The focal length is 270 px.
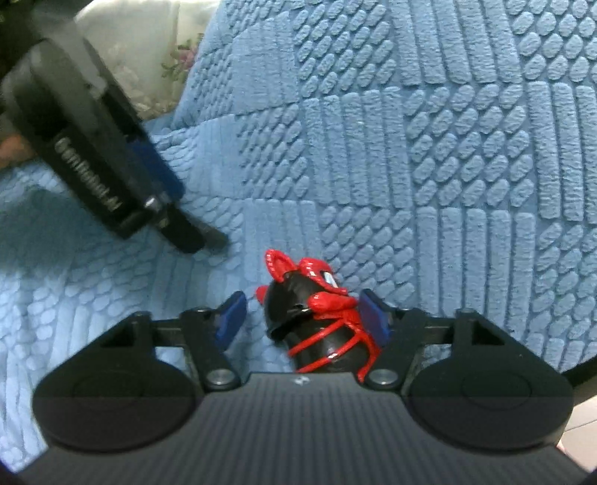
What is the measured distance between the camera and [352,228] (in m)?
0.198

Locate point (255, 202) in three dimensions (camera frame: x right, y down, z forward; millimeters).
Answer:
(-47, -24, 245)

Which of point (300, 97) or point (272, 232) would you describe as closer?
point (300, 97)

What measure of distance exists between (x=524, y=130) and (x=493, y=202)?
4.5 cm

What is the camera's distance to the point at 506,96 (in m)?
0.104

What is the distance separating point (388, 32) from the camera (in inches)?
5.19

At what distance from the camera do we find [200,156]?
0.260 metres

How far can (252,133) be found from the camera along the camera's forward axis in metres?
0.230

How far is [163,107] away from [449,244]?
284 millimetres

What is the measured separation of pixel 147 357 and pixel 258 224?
18.9 centimetres

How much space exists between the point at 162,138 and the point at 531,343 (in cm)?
37.3

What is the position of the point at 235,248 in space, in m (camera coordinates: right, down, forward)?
(-0.061, 0.016, 0.230)

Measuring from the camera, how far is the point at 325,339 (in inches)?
5.24

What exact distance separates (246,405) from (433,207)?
5.88 inches

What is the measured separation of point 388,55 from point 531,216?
126 millimetres

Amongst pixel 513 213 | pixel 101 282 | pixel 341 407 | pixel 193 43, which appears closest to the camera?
pixel 341 407

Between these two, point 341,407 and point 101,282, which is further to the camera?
point 101,282

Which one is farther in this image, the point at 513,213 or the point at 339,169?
the point at 339,169

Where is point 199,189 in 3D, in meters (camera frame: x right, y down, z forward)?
(-0.100, -0.037, 0.240)

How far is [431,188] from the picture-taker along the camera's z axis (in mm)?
152

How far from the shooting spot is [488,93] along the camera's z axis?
0.363ft

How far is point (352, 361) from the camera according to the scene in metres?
0.128

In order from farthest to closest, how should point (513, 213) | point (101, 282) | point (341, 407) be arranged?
point (101, 282) → point (513, 213) → point (341, 407)
